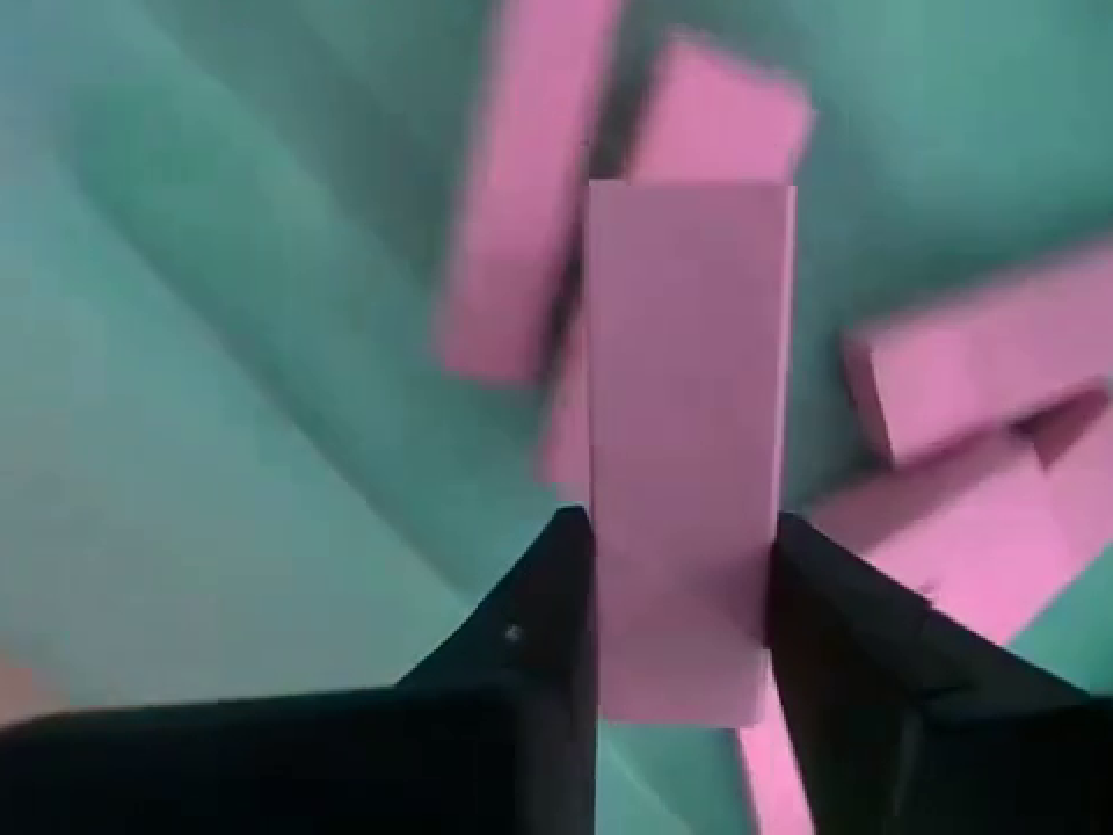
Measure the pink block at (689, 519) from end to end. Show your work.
True size ≈ 6.9 cm
Endpoints: (689, 182), (689, 724)
Size in pixels = 724 - 182 = 542 px
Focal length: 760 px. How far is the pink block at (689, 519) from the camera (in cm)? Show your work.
Distance from the camera = focal length · true size / size in pixels = 760 · 6.9 / 542 = 9.7 cm
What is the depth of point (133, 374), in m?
0.14
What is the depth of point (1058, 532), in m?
0.15
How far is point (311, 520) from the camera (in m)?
0.15
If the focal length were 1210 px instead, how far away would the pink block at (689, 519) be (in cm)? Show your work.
Distance from the camera = focal length · true size / size in pixels = 1210 · 6.9 / 542 = 15.4 cm
